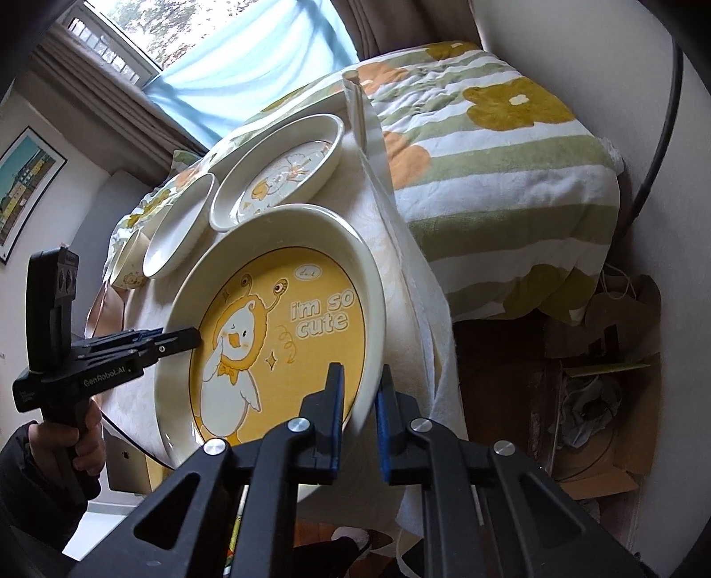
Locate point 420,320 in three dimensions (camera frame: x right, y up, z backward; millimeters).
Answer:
(32, -8, -135)

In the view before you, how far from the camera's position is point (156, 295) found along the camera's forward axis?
1.074ft

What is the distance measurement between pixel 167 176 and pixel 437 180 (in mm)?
1792

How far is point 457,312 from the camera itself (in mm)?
581

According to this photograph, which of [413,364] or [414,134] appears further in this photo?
[414,134]

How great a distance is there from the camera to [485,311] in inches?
22.01

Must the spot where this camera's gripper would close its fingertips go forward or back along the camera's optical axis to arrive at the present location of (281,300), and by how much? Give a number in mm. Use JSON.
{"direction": "forward", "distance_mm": 49}

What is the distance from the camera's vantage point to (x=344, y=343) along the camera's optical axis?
144 mm

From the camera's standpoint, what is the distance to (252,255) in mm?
205

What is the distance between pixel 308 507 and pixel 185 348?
0.149 metres

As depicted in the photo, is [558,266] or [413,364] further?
[558,266]

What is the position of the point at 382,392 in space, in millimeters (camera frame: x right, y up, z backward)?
(10, -33, -98)

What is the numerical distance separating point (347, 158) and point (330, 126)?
5.4 cm

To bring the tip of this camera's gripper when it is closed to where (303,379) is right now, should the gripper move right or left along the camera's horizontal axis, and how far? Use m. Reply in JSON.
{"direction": "left", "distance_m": 0.031}

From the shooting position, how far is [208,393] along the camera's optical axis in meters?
0.178

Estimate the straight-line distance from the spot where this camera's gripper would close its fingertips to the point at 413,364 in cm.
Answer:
3.1

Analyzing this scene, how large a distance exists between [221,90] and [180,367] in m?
1.628

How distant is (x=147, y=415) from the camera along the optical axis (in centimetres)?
23.4

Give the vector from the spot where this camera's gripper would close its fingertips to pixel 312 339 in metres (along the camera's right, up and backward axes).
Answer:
(-0.026, 0.016, -0.026)

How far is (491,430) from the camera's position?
0.706 m

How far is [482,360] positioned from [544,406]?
26.5 centimetres

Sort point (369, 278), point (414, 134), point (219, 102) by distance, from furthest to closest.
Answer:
point (219, 102) > point (414, 134) > point (369, 278)

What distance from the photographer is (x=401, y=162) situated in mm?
478

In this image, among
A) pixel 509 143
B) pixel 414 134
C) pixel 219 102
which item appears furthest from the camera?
pixel 219 102

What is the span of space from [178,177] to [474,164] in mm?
1456

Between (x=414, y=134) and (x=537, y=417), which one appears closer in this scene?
(x=414, y=134)

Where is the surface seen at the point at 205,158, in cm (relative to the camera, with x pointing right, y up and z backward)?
(-72.8, 70.4, -103.1)
